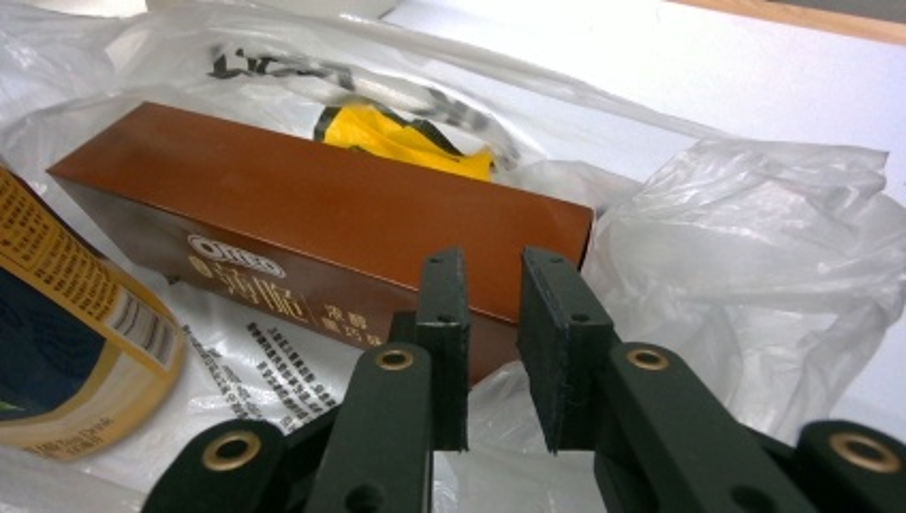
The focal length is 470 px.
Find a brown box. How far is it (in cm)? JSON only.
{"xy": [293, 223], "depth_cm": 13.1}
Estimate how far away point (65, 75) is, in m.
0.285
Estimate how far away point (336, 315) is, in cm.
15.3
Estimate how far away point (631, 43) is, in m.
0.316
